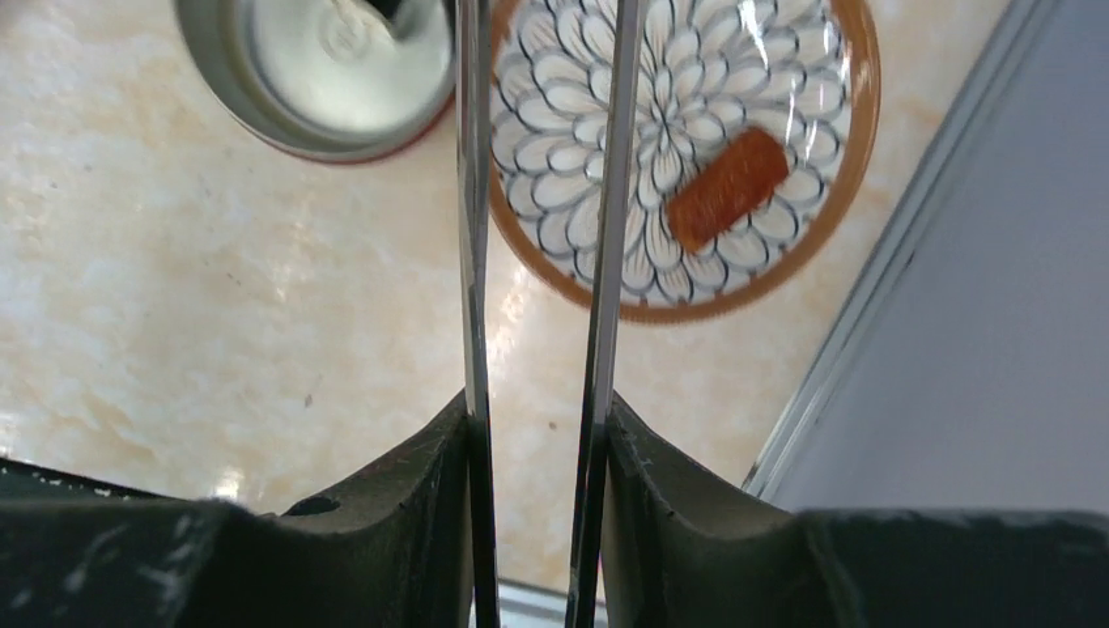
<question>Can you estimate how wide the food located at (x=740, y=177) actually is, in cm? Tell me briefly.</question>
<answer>The true width of the food located at (x=740, y=177) is 3.2 centimetres.</answer>
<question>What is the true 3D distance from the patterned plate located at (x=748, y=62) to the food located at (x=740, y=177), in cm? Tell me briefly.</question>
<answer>The patterned plate located at (x=748, y=62) and the food located at (x=740, y=177) are 5.9 centimetres apart.</answer>
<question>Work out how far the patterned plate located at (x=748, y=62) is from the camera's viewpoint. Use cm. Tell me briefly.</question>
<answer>The patterned plate located at (x=748, y=62) sits 29.1 centimetres from the camera.</answer>
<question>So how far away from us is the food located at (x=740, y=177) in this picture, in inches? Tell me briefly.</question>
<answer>The camera is separated from the food located at (x=740, y=177) by 11.7 inches.</answer>
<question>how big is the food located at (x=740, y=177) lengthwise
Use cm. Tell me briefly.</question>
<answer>Judging from the image, the food located at (x=740, y=177) is about 7.4 centimetres long.</answer>
